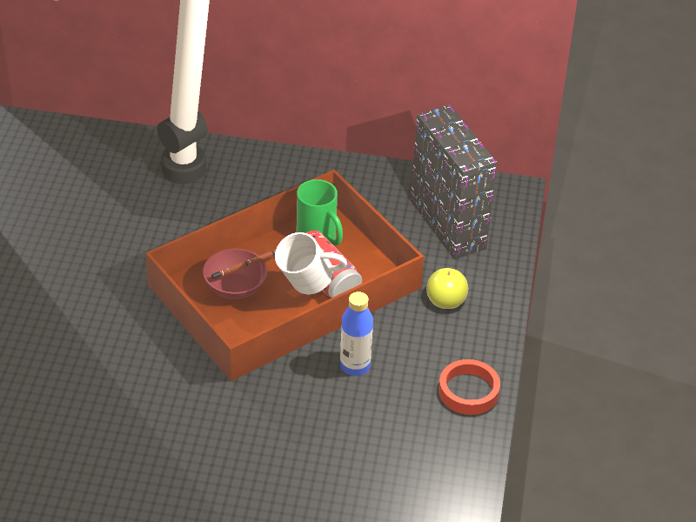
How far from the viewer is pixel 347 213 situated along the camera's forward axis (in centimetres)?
306.7

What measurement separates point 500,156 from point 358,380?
29.94 inches

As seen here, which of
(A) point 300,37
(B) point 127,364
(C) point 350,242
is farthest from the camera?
(A) point 300,37

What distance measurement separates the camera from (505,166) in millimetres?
3409

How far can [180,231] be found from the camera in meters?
3.038

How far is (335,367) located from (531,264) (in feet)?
1.366

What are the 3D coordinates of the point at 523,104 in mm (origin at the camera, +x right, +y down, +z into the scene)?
(330, -294, 3297)

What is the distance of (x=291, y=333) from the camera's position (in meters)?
2.814

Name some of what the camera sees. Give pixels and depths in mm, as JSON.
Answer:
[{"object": "box", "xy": [452, 181], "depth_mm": 2919}, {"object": "pencil", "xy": [243, 264], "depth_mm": 2918}]

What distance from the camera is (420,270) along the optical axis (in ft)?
9.598

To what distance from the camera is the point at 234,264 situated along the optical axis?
2960 millimetres

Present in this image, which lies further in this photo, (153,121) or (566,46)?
(153,121)

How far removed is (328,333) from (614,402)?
37.89 inches

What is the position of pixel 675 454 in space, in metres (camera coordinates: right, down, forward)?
(0.660, 0.390, 3.528)

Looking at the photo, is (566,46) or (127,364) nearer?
(127,364)

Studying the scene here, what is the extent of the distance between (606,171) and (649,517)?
3.334 ft

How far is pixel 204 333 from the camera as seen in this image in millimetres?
2809

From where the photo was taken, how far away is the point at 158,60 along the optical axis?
3.369 meters
